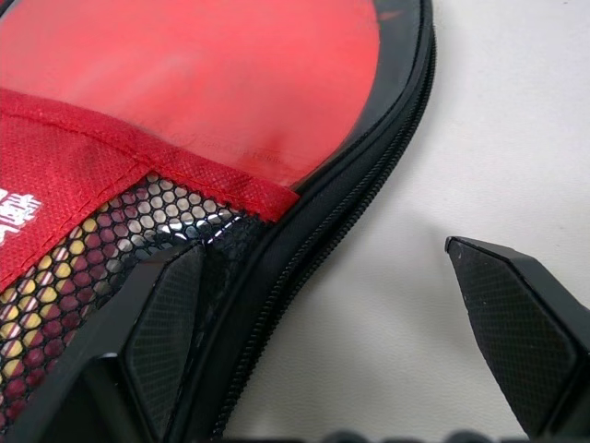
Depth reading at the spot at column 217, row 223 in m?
0.104 m
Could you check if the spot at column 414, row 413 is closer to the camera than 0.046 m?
no
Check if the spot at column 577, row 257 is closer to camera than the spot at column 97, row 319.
no
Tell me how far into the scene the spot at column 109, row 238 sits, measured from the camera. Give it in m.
0.101 m
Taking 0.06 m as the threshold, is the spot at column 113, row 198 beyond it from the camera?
yes
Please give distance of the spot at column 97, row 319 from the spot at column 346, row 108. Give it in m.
0.103 m
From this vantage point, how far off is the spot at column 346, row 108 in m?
0.129 m
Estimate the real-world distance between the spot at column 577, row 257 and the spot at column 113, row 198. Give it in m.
0.150 m
